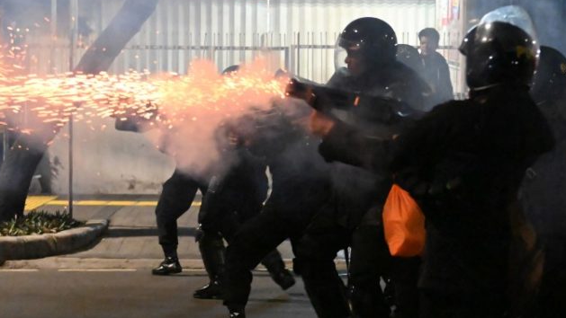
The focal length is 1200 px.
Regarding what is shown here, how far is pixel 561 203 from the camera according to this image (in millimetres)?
5388

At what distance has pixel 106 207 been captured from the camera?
13851 mm

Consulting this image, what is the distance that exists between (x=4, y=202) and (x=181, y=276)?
237cm

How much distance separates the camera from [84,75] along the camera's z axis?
10.6 metres

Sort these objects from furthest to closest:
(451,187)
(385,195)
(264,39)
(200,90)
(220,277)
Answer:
(264,39) > (220,277) > (200,90) > (385,195) > (451,187)

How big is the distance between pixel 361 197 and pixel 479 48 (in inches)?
78.3

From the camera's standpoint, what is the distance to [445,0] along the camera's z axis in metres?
15.6

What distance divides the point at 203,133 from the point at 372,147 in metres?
3.88

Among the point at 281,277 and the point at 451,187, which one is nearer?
the point at 451,187

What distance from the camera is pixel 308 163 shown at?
6.89 meters

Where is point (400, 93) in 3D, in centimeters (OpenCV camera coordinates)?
(61, -34, 628)

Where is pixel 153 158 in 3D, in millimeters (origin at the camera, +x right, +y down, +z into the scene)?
(-1665, -7, 15369)

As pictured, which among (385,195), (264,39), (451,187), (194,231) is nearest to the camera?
(451,187)

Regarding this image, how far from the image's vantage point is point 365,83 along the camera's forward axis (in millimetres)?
6315

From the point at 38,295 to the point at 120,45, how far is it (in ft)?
12.3

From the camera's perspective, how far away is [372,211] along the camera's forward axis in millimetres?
6236

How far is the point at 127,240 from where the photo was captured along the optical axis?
1178cm

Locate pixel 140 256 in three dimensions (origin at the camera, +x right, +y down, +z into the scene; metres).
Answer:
(-1.33, 0.91, 11.17)

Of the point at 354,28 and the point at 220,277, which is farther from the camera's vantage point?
the point at 220,277

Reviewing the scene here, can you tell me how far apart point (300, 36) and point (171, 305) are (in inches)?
294

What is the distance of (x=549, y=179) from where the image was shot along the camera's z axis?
543 centimetres

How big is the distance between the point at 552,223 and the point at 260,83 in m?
2.06

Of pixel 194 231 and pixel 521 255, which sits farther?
pixel 194 231
